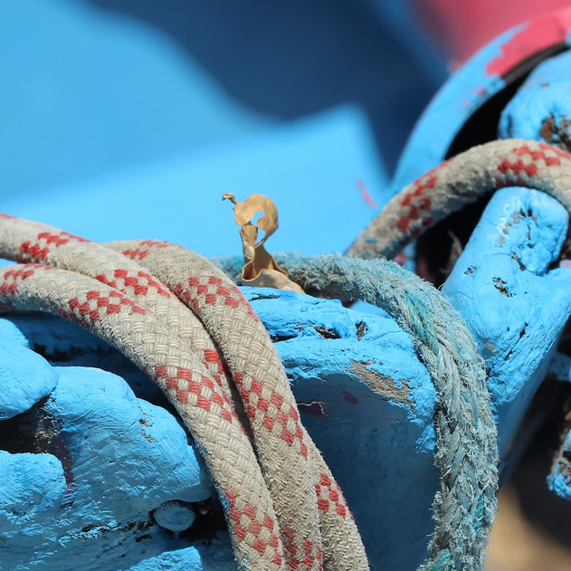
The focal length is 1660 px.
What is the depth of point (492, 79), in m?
0.579
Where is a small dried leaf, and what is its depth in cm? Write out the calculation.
Location: (254, 245)
Edges: (246, 198), (272, 286)
Size in pixels = sqrt((272 - 246)^2 + (286 - 198)^2) = 92 px
True size: about 2.7 cm
Depth = focal length * true size / size in pixels = 1660 * 2.7 / 92 = 48.7 cm
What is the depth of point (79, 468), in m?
0.438
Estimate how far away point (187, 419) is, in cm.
42.8
